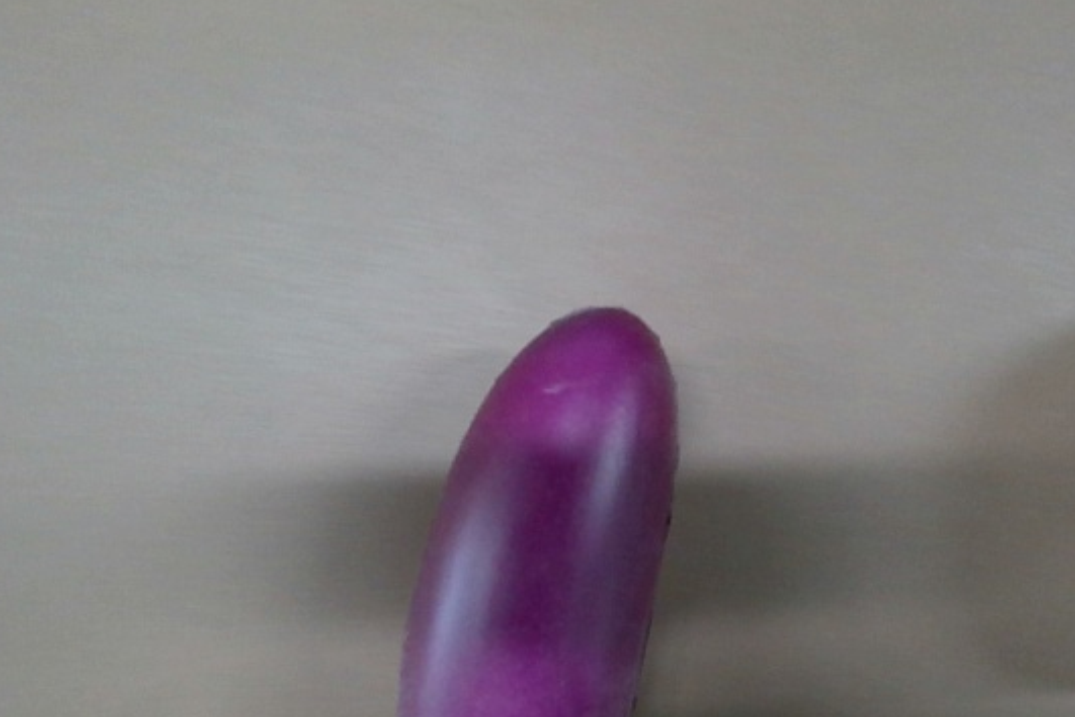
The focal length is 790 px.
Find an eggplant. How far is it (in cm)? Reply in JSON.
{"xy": [541, 566], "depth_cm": 11.5}
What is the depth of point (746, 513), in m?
0.159
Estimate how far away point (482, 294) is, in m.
0.155
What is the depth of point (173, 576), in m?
0.157
